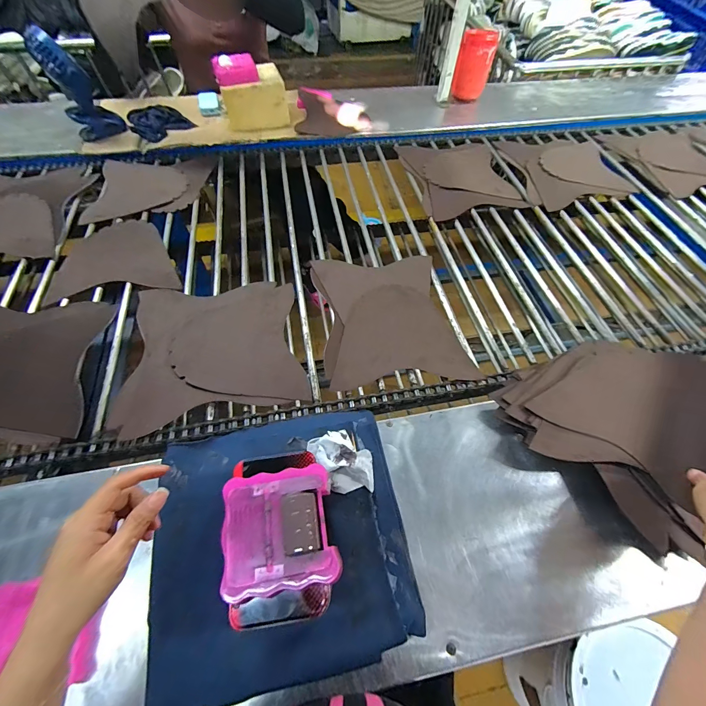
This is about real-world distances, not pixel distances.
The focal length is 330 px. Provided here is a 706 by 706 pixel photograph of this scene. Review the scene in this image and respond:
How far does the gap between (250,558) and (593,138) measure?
1.43 metres

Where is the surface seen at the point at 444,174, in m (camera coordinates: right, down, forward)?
(0.252, -0.492, 0.915)

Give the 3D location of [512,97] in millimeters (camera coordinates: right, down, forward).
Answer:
(579, -929, 1210)

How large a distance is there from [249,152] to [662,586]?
47.99 inches

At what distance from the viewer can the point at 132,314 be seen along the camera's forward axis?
2.165ft

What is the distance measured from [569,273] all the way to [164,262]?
92.1 cm

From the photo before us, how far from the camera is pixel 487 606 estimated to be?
0.40 metres

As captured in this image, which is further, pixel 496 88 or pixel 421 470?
pixel 496 88

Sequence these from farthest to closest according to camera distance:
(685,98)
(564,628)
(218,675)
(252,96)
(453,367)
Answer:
(685,98), (252,96), (453,367), (564,628), (218,675)

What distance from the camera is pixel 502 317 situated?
0.67m

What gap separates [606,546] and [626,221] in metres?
0.82

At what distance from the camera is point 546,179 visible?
0.92 m

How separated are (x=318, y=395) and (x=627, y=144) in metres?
1.28

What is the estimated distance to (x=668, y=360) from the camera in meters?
0.49

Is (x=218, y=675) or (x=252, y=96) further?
(x=252, y=96)

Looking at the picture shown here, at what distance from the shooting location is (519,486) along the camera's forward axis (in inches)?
18.59

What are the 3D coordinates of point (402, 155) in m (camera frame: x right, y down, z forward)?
(0.145, -0.578, 0.971)

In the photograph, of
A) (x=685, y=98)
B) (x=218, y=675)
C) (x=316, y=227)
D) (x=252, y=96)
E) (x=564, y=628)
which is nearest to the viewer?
(x=218, y=675)

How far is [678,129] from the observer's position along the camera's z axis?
1107mm

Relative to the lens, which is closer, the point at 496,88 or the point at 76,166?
the point at 76,166

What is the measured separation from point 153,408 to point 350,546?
0.37 metres

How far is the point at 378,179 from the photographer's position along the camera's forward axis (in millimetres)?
906

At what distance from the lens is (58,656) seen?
0.818 ft
